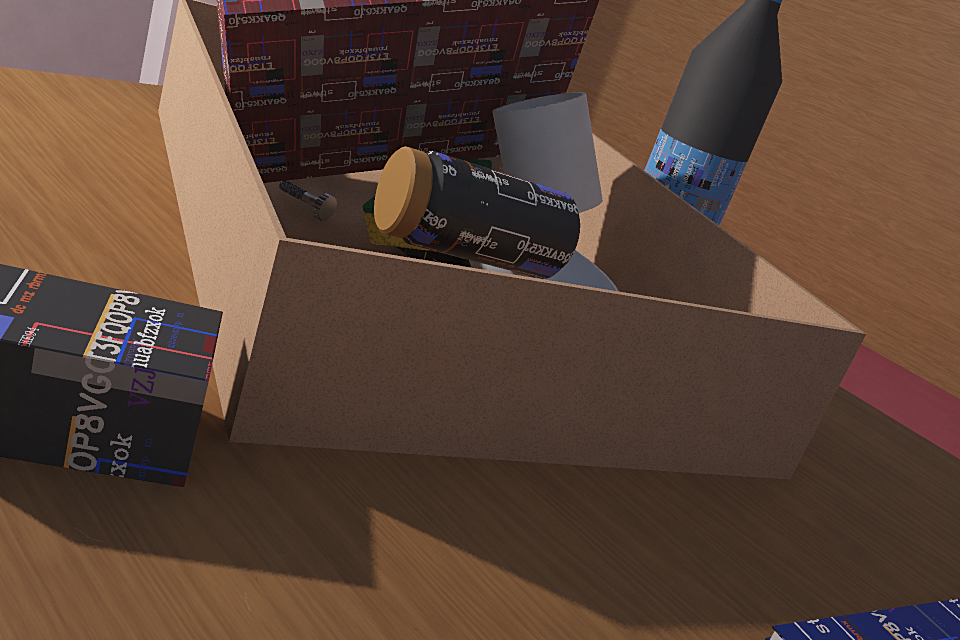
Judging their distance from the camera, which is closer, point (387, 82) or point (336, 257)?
point (336, 257)

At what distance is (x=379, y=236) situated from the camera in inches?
29.84

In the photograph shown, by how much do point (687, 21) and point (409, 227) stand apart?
3.398 m

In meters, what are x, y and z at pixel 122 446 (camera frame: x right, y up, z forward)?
(-0.169, -0.060, 0.462)

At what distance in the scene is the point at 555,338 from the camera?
565mm

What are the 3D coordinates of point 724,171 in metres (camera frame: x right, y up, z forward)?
(0.227, 0.138, 0.903)

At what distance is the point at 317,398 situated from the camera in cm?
53.0

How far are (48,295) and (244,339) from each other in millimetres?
98

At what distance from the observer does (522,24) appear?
0.728 m

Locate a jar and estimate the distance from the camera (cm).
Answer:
(476,213), 60.3 cm

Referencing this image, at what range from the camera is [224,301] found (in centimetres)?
58.1

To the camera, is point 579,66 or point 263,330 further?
point 579,66

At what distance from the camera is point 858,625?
537mm

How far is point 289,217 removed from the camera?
2.779ft

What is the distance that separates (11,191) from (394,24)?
311 mm

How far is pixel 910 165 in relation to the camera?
3.180 m

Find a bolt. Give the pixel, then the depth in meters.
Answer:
(318, 205), 0.852 meters

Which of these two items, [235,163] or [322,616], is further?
[235,163]

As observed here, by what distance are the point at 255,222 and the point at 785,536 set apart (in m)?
0.381
